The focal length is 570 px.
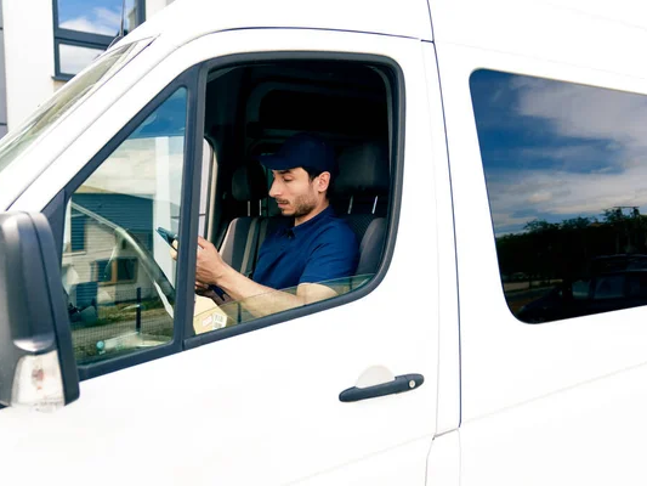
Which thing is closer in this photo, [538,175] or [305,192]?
[538,175]

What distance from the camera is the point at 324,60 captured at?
157cm

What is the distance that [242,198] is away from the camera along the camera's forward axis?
3214 millimetres

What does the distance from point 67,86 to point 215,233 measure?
161cm

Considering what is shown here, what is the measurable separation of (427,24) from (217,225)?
1938mm

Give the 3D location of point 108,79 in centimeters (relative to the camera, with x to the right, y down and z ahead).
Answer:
(-51, -39, 135)

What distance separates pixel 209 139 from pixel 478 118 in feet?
5.95

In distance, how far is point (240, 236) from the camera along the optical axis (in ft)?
10.1

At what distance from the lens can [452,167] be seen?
64.8 inches

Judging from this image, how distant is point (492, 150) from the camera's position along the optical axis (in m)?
1.74

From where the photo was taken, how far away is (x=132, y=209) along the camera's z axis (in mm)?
1428

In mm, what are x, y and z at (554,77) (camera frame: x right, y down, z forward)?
(750, -539, 1851)

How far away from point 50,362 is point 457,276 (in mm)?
1066

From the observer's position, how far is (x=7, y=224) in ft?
3.05

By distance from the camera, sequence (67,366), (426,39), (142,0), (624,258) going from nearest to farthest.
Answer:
(67,366)
(426,39)
(624,258)
(142,0)

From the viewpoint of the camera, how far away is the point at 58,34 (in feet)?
22.9

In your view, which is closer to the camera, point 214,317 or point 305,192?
point 214,317

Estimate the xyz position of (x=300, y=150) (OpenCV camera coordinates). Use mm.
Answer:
(-97, -389, 2364)

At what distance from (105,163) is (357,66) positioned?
0.81m

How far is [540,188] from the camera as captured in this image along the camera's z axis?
6.04 ft

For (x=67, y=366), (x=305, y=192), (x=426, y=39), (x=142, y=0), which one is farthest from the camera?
(x=142, y=0)

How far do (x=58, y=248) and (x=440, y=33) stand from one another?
1.22m

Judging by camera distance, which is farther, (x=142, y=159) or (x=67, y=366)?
(x=142, y=159)
